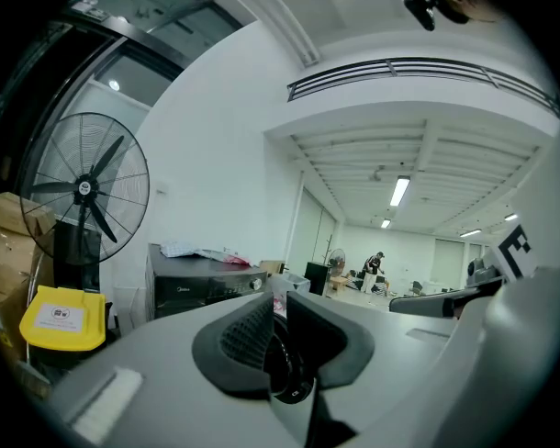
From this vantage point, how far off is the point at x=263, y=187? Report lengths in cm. Depth: 170.6 cm.
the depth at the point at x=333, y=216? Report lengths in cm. Looks like 476.9 cm.
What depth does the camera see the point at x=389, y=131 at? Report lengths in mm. The camera is 1237 mm from the point at x=389, y=131.
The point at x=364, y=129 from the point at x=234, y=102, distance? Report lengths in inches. roughly 61.6 in
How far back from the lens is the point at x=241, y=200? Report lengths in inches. The depth is 58.0 in.
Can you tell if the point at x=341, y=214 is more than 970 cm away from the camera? no
